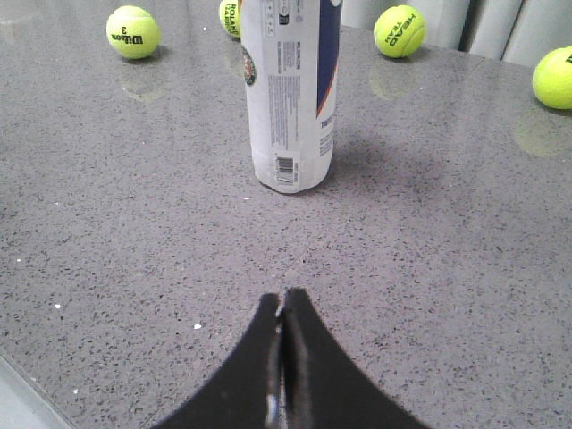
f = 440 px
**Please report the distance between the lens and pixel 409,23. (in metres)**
0.57 m

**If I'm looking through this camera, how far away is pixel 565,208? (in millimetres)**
379 mm

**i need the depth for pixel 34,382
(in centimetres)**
27 cm

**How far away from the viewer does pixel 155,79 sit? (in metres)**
0.56 m

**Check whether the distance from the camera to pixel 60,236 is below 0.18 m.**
No

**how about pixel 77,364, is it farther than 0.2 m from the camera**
Yes

